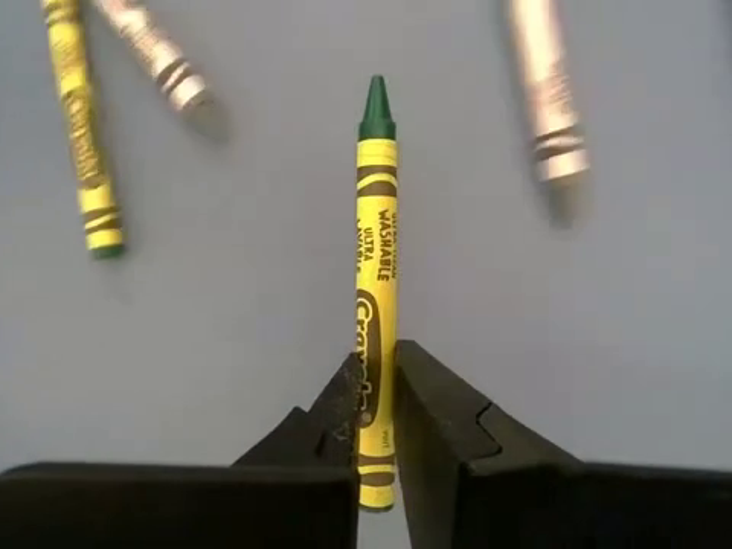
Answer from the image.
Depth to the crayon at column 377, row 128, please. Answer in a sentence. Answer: The estimated depth of the crayon at column 377, row 128 from the camera is 103 mm.
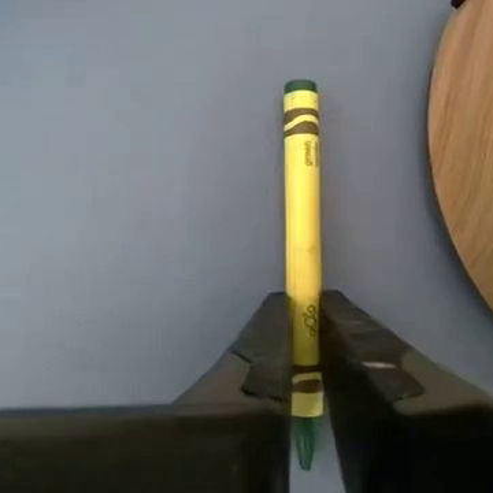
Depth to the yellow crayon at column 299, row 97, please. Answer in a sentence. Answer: The estimated depth of the yellow crayon at column 299, row 97 from the camera is 94 mm.
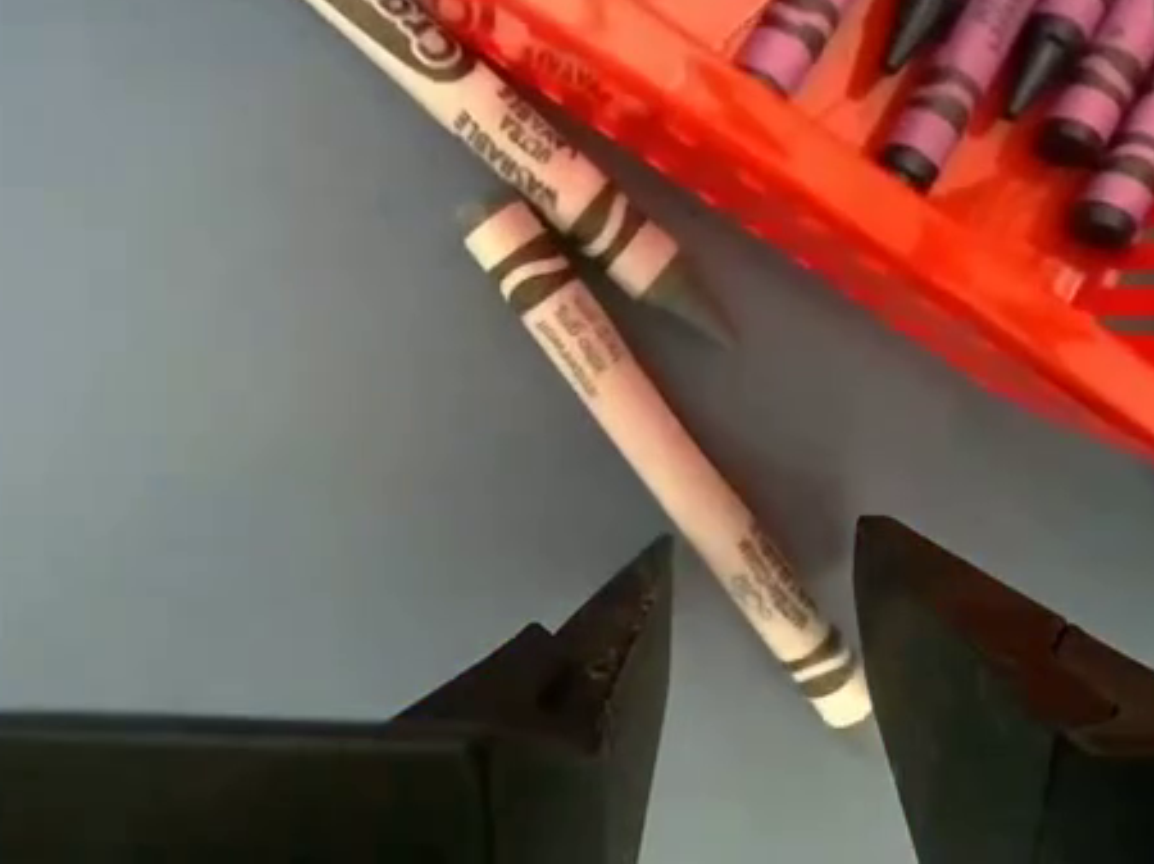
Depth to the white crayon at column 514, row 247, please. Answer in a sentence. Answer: The estimated depth of the white crayon at column 514, row 247 from the camera is 98 mm.
